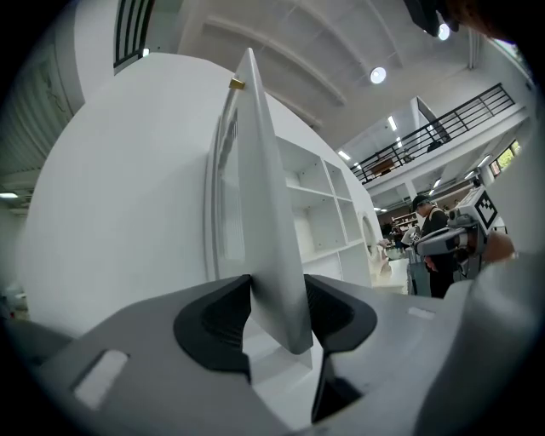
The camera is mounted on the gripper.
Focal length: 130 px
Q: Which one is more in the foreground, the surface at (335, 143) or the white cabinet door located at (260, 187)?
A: The white cabinet door located at (260, 187)
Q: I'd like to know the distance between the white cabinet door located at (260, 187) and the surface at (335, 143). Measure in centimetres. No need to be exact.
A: About 579 cm
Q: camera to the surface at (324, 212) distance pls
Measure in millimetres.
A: About 800 mm
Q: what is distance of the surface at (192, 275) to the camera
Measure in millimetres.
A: About 414 mm
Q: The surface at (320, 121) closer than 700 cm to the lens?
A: Yep
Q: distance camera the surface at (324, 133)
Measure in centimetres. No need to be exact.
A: About 455 cm
